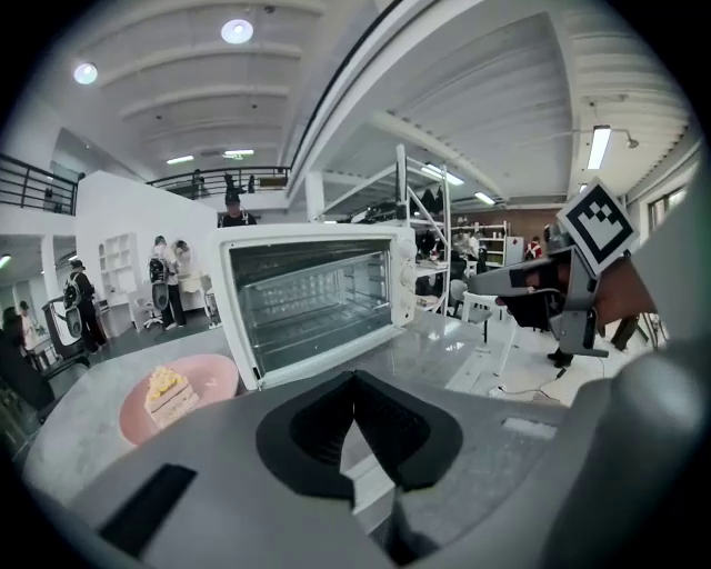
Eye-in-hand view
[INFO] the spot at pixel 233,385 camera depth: 22.0 cm
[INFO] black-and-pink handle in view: false
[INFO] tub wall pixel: not in frame
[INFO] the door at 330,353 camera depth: 31.3 cm
